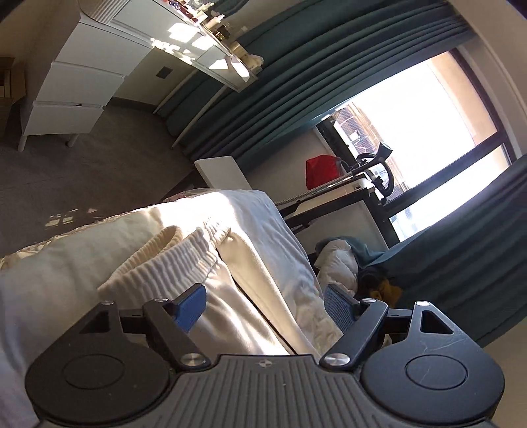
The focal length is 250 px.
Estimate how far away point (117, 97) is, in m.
1.188
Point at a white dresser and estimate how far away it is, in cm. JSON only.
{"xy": [77, 95], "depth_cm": 60.7}
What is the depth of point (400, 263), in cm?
137.7
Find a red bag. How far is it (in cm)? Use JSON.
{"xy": [322, 168], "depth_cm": 130.5}
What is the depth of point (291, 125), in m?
1.405
